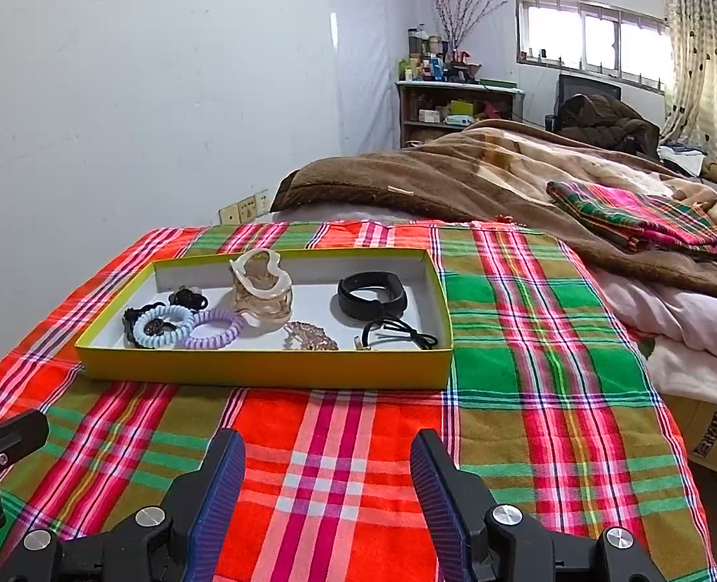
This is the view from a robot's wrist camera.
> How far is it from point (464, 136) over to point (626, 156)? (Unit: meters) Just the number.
0.93
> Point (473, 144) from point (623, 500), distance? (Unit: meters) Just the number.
0.89
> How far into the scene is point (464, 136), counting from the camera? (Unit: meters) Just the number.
1.09
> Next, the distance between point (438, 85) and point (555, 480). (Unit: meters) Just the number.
2.36
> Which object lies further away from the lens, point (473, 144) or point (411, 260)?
point (473, 144)
